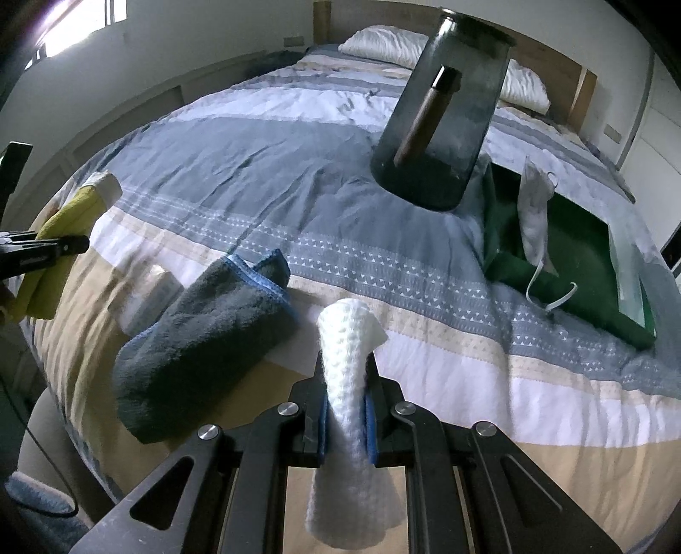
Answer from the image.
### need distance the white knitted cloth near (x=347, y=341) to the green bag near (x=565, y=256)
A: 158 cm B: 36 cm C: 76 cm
B

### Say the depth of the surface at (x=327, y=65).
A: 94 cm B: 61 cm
A

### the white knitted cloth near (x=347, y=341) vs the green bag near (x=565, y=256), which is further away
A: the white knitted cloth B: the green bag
B

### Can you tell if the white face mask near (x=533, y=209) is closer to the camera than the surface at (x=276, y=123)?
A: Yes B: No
A

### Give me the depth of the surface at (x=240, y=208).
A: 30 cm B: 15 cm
A

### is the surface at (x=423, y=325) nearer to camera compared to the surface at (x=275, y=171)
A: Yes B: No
A

